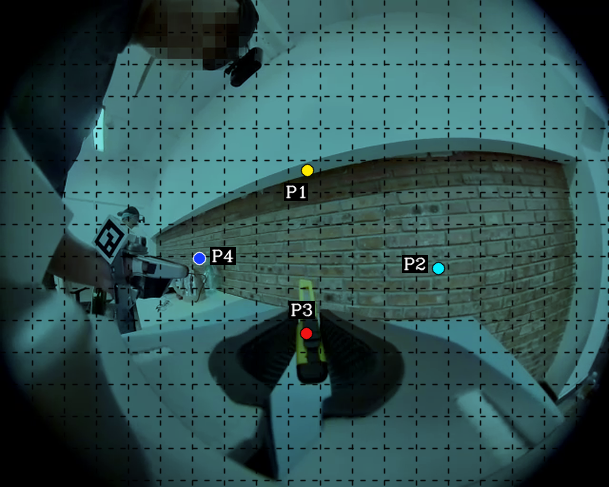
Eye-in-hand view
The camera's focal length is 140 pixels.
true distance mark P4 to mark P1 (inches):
49.9
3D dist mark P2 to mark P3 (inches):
23.2
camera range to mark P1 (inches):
23.2
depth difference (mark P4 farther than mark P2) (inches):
29.5
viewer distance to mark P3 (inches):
3.8
